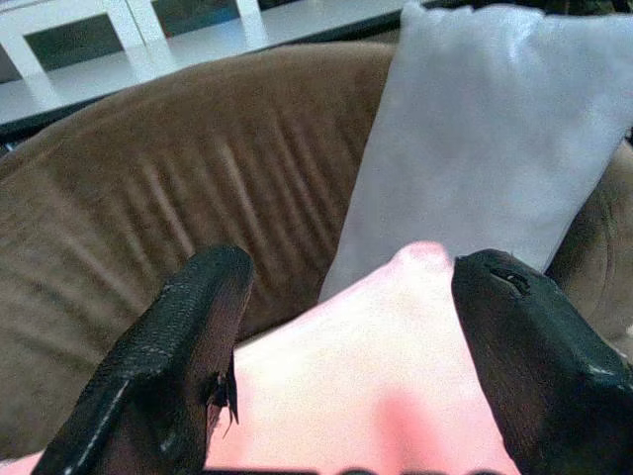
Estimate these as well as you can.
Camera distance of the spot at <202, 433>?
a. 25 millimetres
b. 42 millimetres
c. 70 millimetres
c

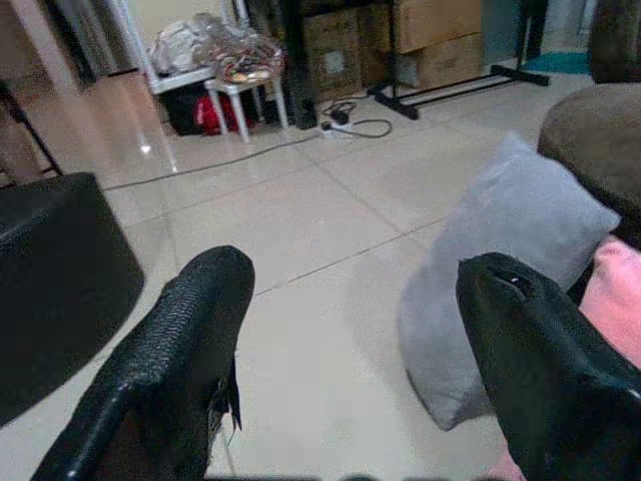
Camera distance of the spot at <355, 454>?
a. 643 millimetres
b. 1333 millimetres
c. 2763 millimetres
a

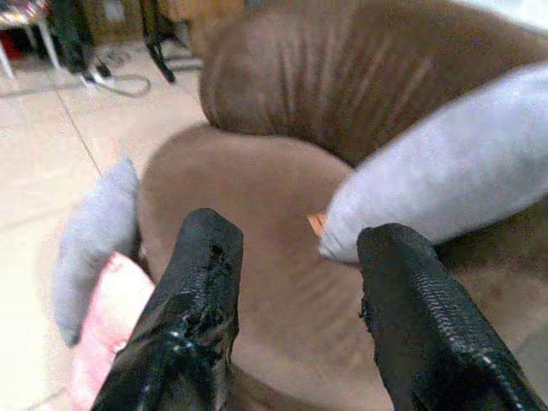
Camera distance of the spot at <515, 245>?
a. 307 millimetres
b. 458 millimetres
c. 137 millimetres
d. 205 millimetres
b

